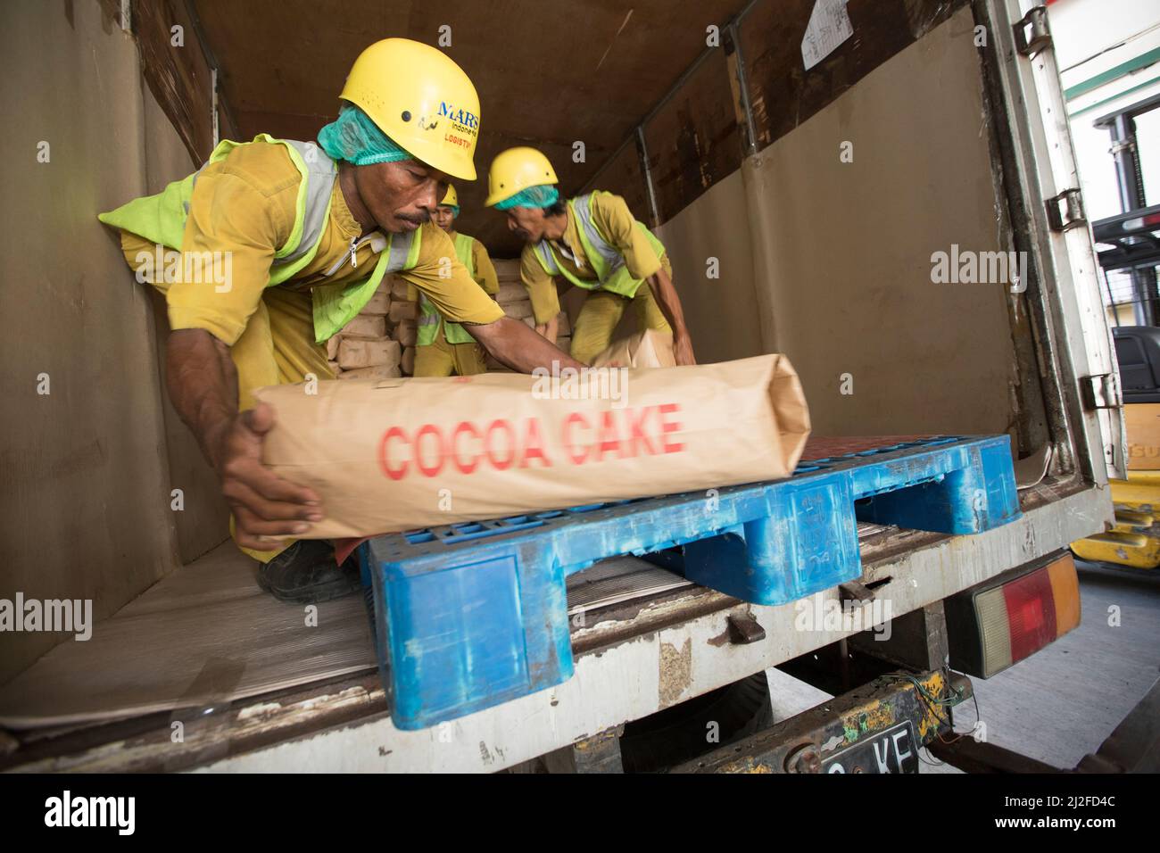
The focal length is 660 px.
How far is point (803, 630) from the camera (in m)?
0.96
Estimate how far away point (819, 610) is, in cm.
97.1
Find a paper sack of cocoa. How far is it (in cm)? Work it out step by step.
Position in the image: (529, 439)
Endpoints: (265, 462), (807, 420)
Apparent span = √((807 − 265)² + (462 − 420)²) = 544 px
True span ≈ 68.5 cm
Distance = focal length × true span ÷ apparent span = 660 × 68.5 ÷ 544 = 83.1 cm
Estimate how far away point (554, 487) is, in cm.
83.8
